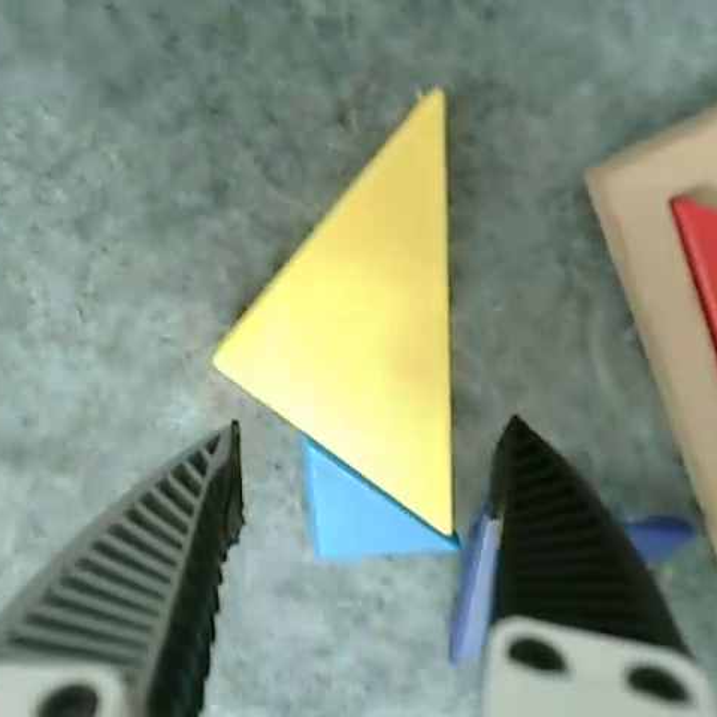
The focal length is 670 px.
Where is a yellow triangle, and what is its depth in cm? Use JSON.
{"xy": [366, 320], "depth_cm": 14.8}
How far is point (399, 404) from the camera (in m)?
0.154
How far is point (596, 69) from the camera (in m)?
0.141
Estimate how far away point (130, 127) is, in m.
0.151
